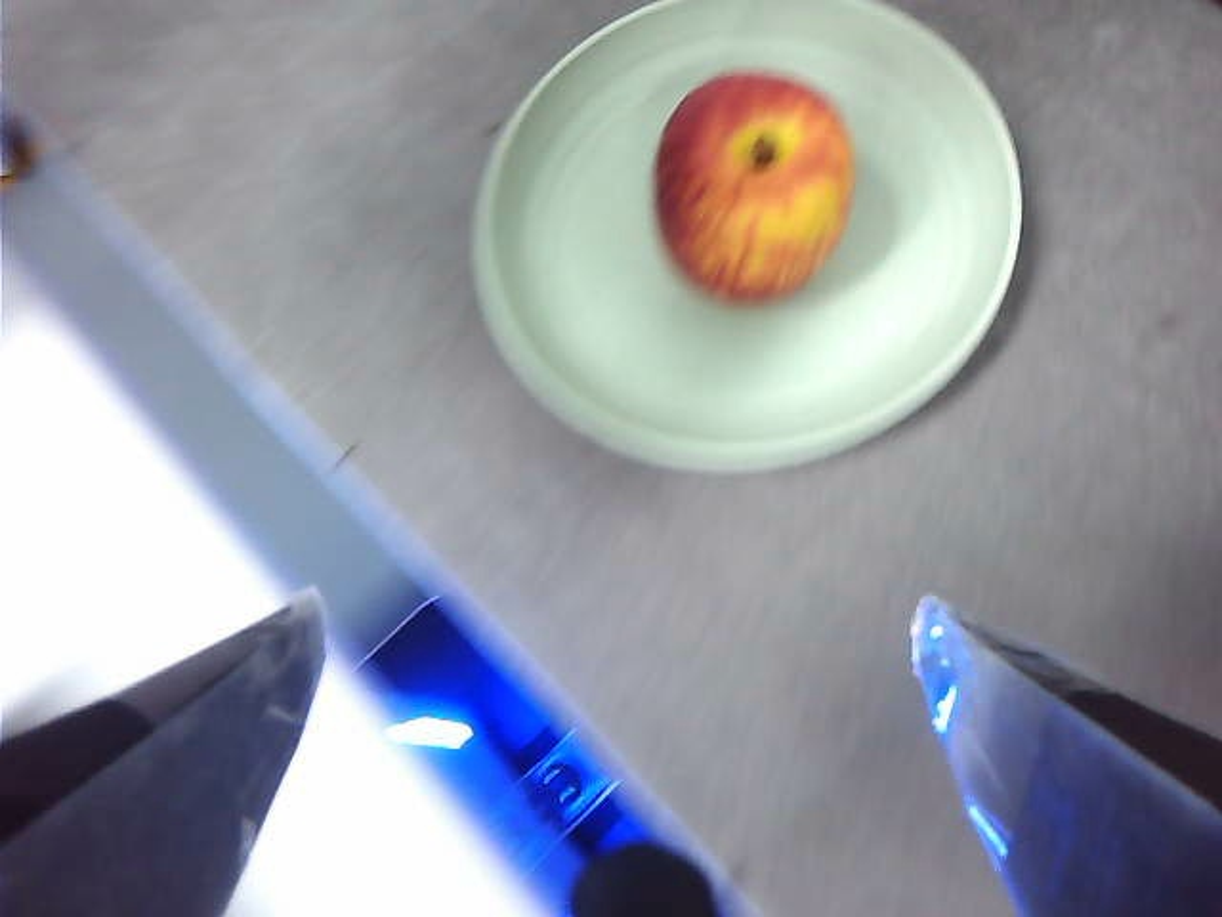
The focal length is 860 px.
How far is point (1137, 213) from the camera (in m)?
0.321
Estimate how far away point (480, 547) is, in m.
0.334
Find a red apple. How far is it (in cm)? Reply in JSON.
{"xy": [753, 184], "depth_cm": 27.3}
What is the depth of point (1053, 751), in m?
0.078
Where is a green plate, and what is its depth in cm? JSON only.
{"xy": [571, 327], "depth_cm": 34.9}
